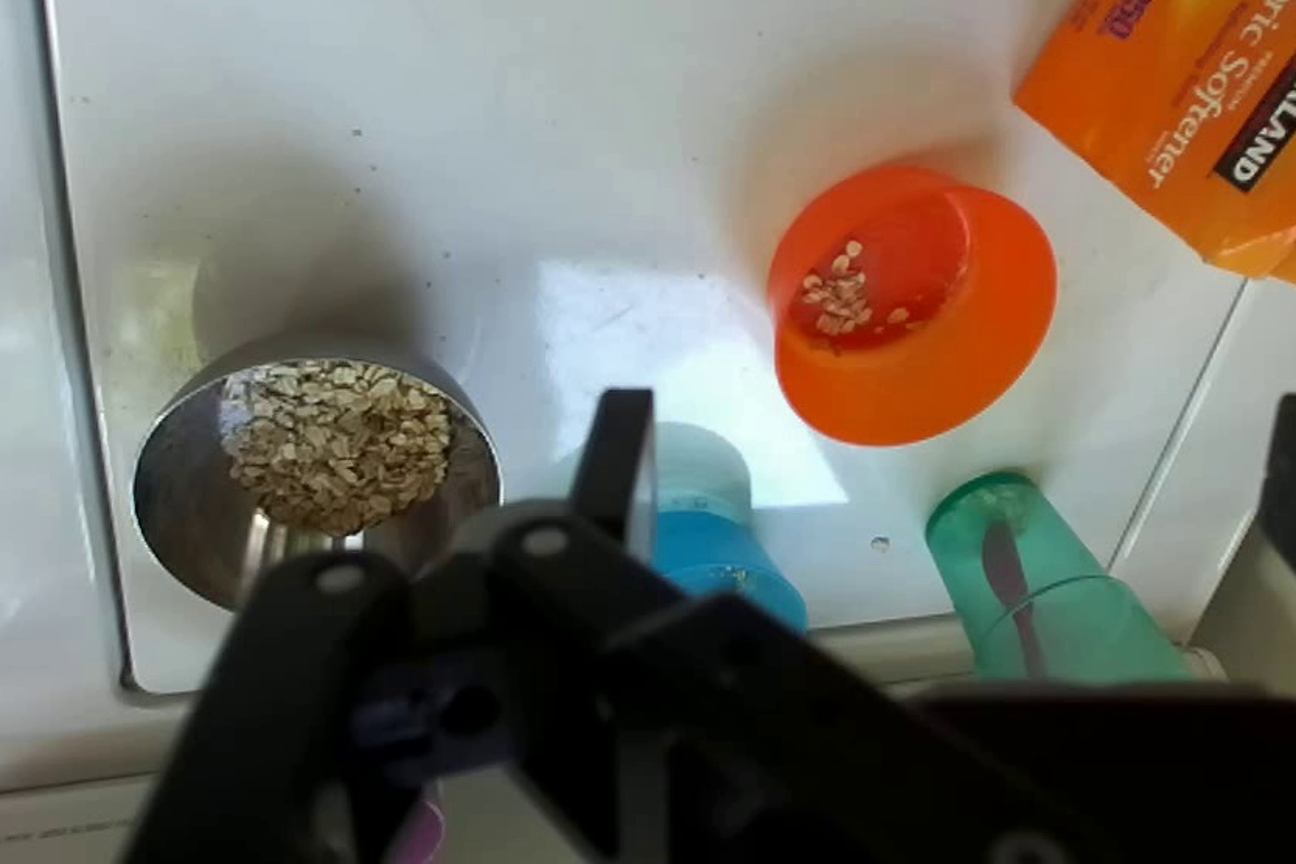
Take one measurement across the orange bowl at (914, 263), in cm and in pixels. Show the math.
Physical size: about 11.5 cm
Opposite edges: (912, 167), (912, 442)
Apparent size = 442 - 167 = 275 px
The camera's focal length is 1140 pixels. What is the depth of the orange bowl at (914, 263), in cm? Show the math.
Distance from the camera = focal length * physical size / apparent size = 1140 * 11.5 / 275 = 47.7 cm
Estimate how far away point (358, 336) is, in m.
0.43
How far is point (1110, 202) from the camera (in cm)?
49.9
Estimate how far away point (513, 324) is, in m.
0.45
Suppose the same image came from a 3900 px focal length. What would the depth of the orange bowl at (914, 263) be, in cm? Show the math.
Distance from the camera = focal length * physical size / apparent size = 3900 * 11.5 / 275 = 163.1 cm
